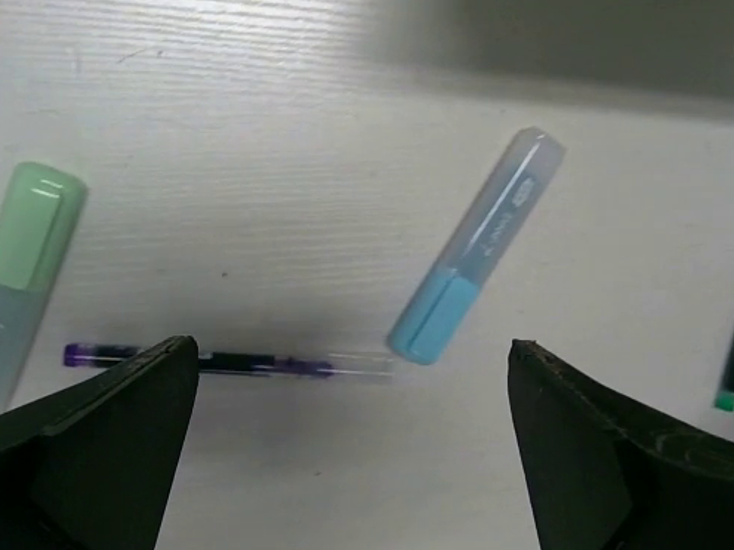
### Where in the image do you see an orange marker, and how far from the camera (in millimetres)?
Can't see any orange marker

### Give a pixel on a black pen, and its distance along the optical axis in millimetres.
(x=264, y=364), 259 millimeters

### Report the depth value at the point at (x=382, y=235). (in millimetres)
259 millimeters

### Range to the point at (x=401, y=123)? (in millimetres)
248 millimeters

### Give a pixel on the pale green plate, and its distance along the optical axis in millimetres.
No pale green plate in this image

